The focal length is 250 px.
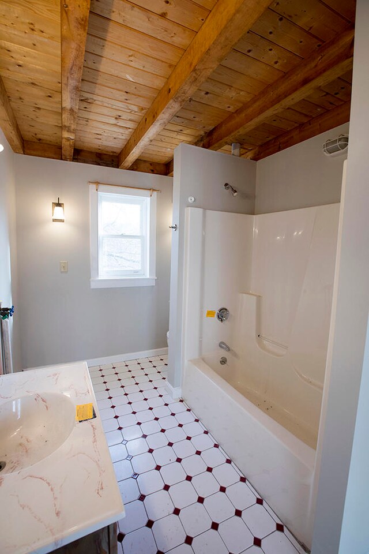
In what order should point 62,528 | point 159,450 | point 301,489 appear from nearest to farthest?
point 62,528 < point 301,489 < point 159,450

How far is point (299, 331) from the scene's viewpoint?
1993 millimetres

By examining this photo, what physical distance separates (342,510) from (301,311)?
126cm

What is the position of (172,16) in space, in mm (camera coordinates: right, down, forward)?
(-57, -1204, 1141)

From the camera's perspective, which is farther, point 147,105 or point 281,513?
point 147,105

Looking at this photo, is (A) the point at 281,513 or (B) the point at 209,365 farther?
(B) the point at 209,365

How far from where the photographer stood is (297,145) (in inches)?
85.0

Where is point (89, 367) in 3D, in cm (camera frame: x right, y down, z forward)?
(-112, 107, 291)

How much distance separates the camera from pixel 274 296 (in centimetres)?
229

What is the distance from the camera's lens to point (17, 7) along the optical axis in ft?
3.58

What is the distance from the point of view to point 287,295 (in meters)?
2.16

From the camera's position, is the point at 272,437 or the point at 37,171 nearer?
the point at 272,437

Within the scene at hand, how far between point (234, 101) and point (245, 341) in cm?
203

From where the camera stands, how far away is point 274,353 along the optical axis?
2195mm

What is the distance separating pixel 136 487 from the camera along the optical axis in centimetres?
151

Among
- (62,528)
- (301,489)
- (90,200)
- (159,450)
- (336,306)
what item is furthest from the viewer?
(90,200)

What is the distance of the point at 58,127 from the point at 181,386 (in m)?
2.68

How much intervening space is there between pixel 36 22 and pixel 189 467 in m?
2.63

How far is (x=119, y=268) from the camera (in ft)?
10.0

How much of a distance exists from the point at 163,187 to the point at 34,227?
154cm

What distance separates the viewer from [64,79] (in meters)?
1.35

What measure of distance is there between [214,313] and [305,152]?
5.27 ft

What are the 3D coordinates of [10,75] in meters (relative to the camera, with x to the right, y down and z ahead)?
(-1.08, -1.25, 1.54)
